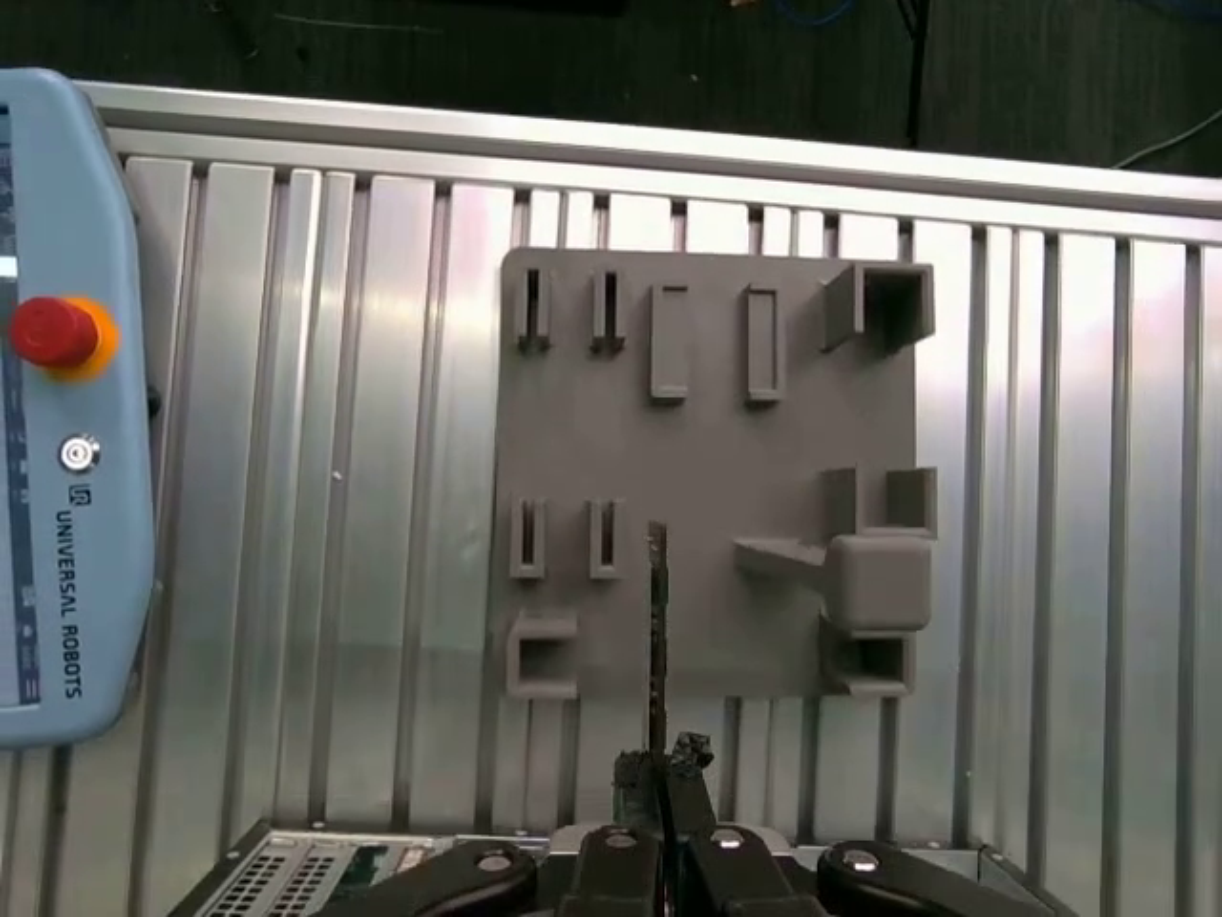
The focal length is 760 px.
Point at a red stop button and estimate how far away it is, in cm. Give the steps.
Pixel: (52, 333)
Endpoints: (54, 298), (54, 367)
Span in pixels = 367 - 298 = 69 px
Real span ≈ 2.8 cm
Distance = focal length * real span / span in pixels = 760 * 2.8 / 69 = 30.8 cm
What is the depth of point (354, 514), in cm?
36.3
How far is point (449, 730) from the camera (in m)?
0.36
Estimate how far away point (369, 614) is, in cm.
36.2
